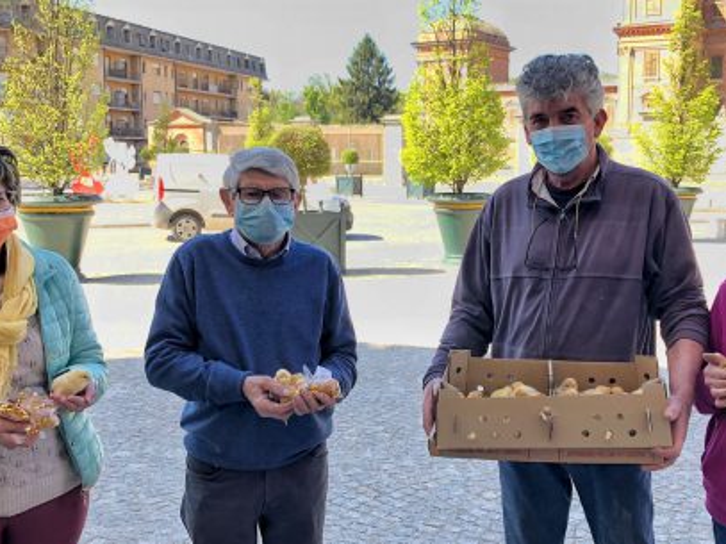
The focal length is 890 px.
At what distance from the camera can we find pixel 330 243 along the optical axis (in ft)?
47.2

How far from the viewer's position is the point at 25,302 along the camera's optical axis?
2.79m

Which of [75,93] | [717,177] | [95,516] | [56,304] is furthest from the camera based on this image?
[717,177]

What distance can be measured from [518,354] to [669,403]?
61 cm

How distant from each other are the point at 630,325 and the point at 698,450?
3.57 metres

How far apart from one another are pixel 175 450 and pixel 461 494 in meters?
2.03

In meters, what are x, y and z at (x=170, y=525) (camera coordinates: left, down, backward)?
(1.02, 1.35, -4.82)

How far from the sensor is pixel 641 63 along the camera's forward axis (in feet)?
205

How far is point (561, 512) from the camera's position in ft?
9.94

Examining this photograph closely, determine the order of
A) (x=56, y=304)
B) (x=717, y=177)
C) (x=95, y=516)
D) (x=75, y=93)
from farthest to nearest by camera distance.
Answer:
1. (x=717, y=177)
2. (x=75, y=93)
3. (x=95, y=516)
4. (x=56, y=304)

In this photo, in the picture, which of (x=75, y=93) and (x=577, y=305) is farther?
(x=75, y=93)

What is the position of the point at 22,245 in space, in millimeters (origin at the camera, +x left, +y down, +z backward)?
(1091, -86, -2941)

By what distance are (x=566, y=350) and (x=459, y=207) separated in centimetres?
1214

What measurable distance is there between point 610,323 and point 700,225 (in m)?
22.6

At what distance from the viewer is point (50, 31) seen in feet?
49.6

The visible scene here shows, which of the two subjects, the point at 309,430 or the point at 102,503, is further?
the point at 102,503

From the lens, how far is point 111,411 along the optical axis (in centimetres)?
697

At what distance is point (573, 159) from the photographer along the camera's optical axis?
9.38 feet

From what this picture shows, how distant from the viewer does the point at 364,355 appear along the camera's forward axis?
888 centimetres

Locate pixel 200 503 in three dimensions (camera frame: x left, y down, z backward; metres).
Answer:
(0.54, 0.77, -3.01)

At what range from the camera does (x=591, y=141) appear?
9.46 feet

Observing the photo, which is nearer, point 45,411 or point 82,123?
point 45,411

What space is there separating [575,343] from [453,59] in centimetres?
1349
